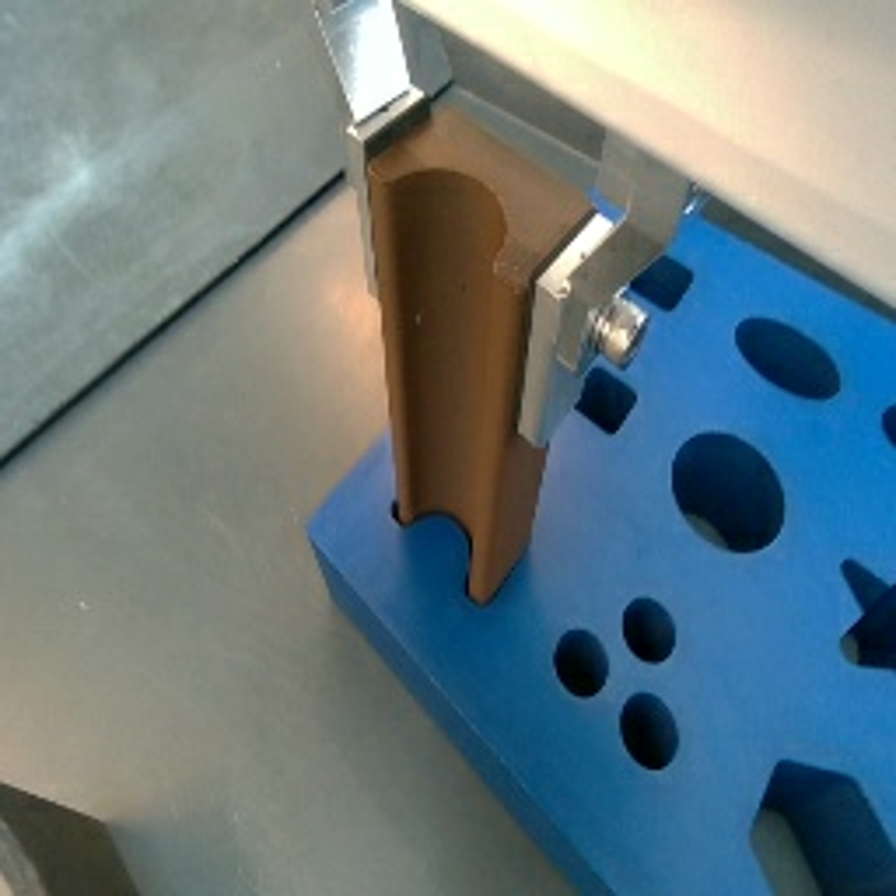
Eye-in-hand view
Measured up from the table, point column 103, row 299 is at 0.021 metres.
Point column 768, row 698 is 0.049 metres above the table.
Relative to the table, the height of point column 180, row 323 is 0.000 metres.
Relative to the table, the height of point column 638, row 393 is 0.048 metres.
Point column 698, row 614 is 0.049 metres above the table.
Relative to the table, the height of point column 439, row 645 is 0.049 metres.
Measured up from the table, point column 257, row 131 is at 0.033 metres.
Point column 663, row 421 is 0.048 metres above the table.
